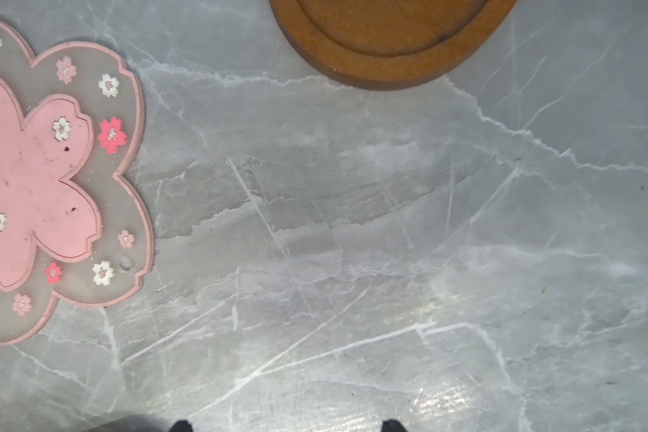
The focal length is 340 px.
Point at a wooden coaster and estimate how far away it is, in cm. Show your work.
Pixel: (384, 14)
Edge pixels: (276, 17), (504, 17)
Size in pixels = 504 - 276 = 228 px
Physical size ≈ 9.1 cm
Depth = focal length · physical size / size in pixels = 340 · 9.1 / 228 = 13.6 cm
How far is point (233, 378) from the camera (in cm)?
17.0
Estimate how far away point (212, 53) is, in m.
0.160
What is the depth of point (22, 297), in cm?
17.8
